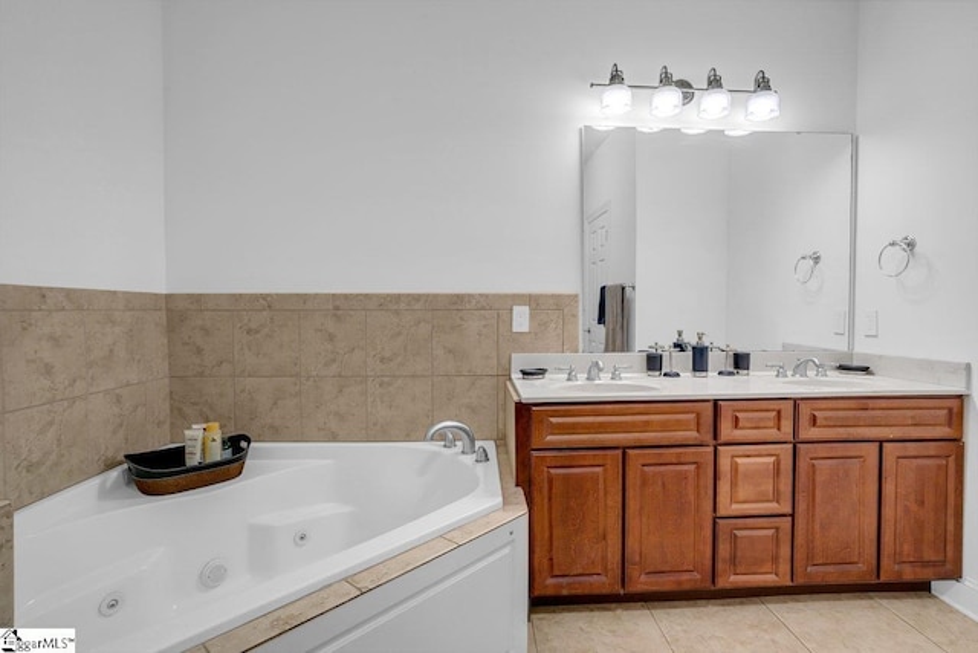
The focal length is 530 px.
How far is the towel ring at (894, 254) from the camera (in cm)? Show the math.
Edge pixels: (897, 238), (897, 277)
True size ≈ 16.8 cm
Size in the image = 277 − 238 = 39 px
Distance from the camera = focal length × true size / size in the image = 530 × 16.8 / 39 = 228.3 cm
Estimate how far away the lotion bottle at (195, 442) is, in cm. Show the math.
Edge pixels: (194, 424), (191, 466)
True size ≈ 15.9 cm
Size in the image = √((194 − 191)² + (466 − 424)²) = 42 px
Distance from the camera = focal length × true size / size in the image = 530 × 15.9 / 42 = 200.6 cm
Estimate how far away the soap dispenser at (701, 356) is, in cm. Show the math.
Edge pixels: (700, 332), (700, 376)
True size ≈ 20.4 cm
Size in the image = 376 − 332 = 44 px
Distance from the camera = focal length × true size / size in the image = 530 × 20.4 / 44 = 245.7 cm
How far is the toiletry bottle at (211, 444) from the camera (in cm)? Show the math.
Edge pixels: (212, 421), (212, 461)
True size ≈ 15.4 cm
Size in the image = 461 − 421 = 40 px
Distance from the camera = focal length × true size / size in the image = 530 × 15.4 / 40 = 204.1 cm
